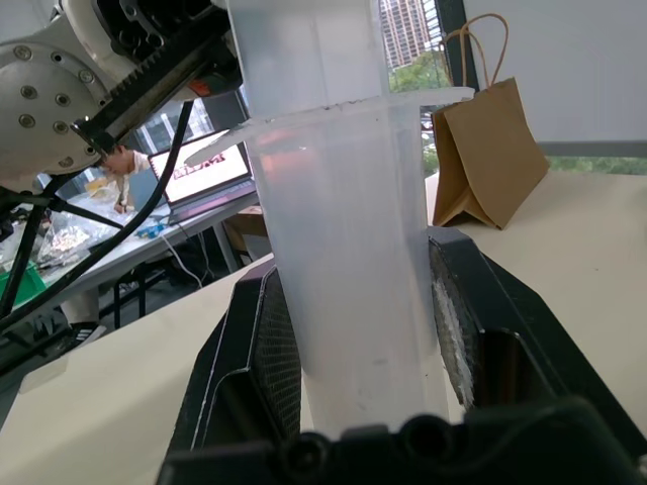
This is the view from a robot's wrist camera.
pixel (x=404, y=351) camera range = 87 millimetres
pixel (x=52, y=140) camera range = 178 millimetres
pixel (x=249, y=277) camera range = 85 millimetres
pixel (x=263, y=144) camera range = 78 millimetres
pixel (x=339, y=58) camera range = 79 millimetres
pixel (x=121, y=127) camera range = 110 millimetres
